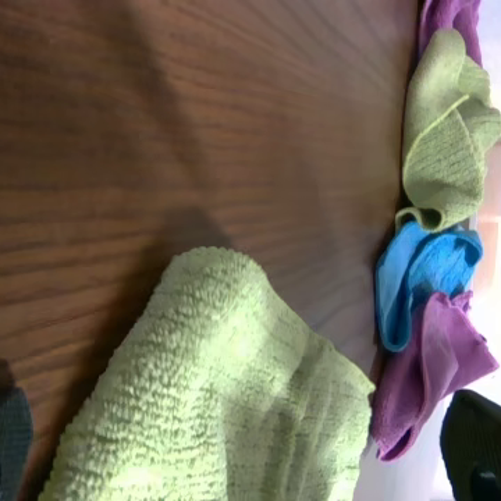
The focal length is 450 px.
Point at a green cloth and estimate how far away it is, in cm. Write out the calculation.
Location: (452, 118)
Edge pixels: (445, 228), (460, 35)
Span in the image = sqrt((460 - 445)**2 + (228 - 35)**2) = 194 px
Physical span ~ 17.2 cm
Depth = focal length * physical span / span in the image = 450 * 17.2 / 194 = 39.9 cm
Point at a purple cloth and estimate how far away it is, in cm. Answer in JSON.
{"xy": [446, 359], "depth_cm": 43.1}
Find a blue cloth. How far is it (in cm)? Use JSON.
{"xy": [427, 259], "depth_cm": 42.3}
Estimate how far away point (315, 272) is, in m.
0.24
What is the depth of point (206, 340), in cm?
12.9
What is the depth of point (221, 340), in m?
0.14
